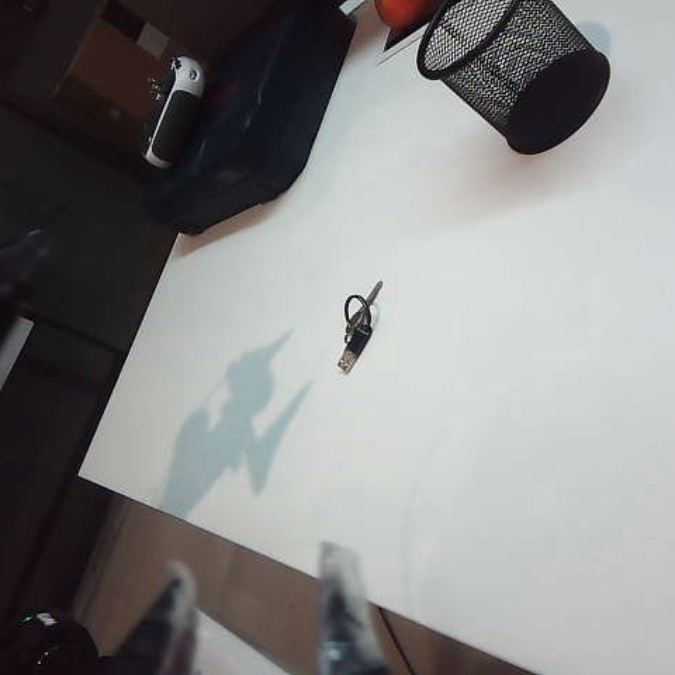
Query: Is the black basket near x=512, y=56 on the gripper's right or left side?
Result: The answer is right.
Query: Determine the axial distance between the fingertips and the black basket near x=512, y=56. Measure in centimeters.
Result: The black basket near x=512, y=56 is 37.7cm ahead.
